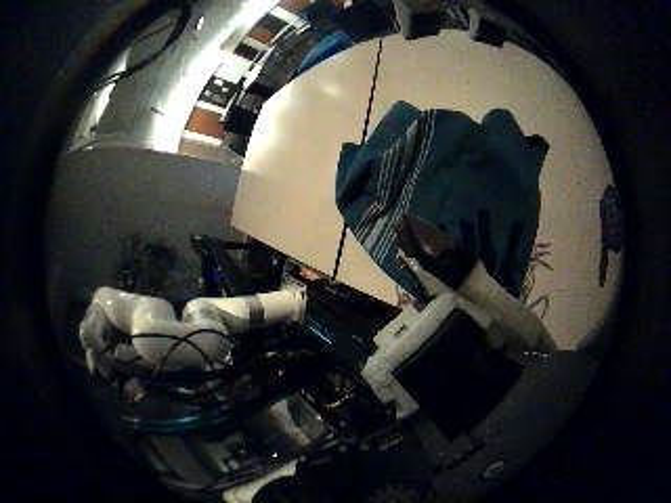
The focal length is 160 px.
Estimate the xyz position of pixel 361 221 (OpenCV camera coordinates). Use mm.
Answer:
(48, -46, 270)

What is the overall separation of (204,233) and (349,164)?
6.825 ft

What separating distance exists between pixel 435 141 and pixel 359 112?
0.842 feet

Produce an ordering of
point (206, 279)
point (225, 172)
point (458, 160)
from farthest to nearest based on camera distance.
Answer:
1. point (225, 172)
2. point (206, 279)
3. point (458, 160)

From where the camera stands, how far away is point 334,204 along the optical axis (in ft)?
1.149

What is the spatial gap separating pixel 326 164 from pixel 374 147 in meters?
0.200

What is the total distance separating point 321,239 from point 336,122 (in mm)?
323

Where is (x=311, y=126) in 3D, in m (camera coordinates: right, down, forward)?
(-0.072, -0.389, 0.429)

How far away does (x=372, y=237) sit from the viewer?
26.2cm

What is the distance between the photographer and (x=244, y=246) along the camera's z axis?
3.948 feet

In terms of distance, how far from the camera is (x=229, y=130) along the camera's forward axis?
1.674 metres

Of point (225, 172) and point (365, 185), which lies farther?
point (225, 172)

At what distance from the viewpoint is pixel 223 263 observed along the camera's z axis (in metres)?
0.691

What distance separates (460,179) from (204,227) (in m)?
2.234

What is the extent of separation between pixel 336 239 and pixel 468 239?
24.3 centimetres

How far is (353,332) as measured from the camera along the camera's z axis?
36.2 centimetres

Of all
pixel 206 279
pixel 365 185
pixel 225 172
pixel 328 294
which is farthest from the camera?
pixel 225 172

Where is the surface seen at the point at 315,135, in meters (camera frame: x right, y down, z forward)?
(-0.055, -0.338, 0.412)

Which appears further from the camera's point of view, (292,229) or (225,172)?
(225,172)

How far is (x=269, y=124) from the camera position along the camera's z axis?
2.186 feet

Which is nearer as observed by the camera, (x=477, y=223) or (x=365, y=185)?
(x=477, y=223)

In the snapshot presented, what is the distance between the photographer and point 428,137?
0.532 feet

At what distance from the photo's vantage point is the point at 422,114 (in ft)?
0.497
